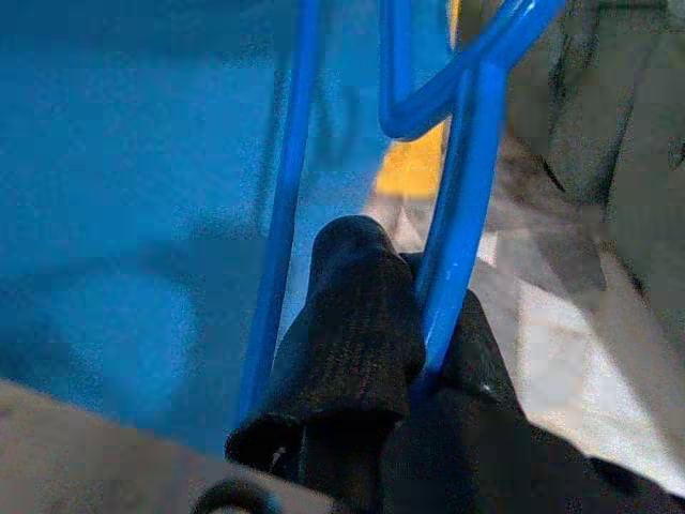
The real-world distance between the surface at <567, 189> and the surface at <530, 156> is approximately 5.5 inches.
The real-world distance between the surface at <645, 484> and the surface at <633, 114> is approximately 40.8 inches.
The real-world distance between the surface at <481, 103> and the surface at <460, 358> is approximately 1.6 inches.
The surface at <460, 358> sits 2.5 inches from the camera.
